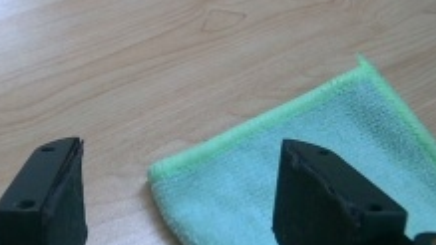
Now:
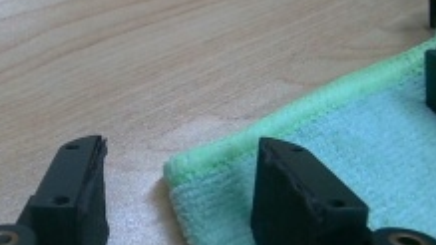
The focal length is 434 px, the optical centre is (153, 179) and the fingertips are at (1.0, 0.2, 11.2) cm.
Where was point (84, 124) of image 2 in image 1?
[94, 148]
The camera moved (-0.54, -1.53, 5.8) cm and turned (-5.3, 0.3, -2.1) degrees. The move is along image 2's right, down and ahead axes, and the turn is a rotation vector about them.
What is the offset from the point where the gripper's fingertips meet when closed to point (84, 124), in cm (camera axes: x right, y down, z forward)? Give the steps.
Same point in image 1: (94, 148)
Lens distortion: small
Without the rotation = (94, 148) rotated by (5.3, -0.3, 2.1) degrees = (93, 105)
Shift in y = 105 - 124 = -19 px
Pixels from centre = 105 - 179 = -74 px
Depth = (focal length * move down - pixels from centre * move ahead) / shift = (434 * (-1.53) - (-74) * 5.8) / (-19) = (-664.02 - (-429.2)) / (-19) = -234.82 / (-19) = 12.4 cm
Right of the camera = (x - centre x) * depth / focal length = (84 - 153) * 12.4 / 434 = -2.0 cm
Down from the camera = (y - centre y) * depth / focal length = (124 - 179) * 12.4 / 434 = -1.6 cm
From the fingertips = (right, down, depth) - fingertips = (-2.0, -1.6, 12.4) - (1.0, 0.2, 11.2) = (-3.0, -1.8, 1.2) cm
Is that point where the fingertips would close? no
